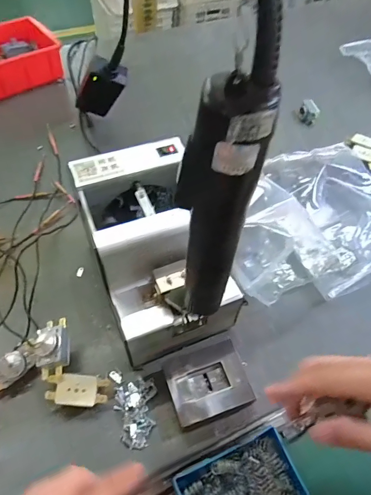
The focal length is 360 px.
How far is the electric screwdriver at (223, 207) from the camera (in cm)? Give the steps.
Edge pixels: (248, 76), (184, 306)
Actual size parallel to the image plane: about 15.2 cm
Size in pixels = sqrt((248 - 184)^2 + (306 - 76)^2) = 239 px
Depth = focal length * actual size / size in pixels = 360 * 15.2 / 239 = 22.9 cm
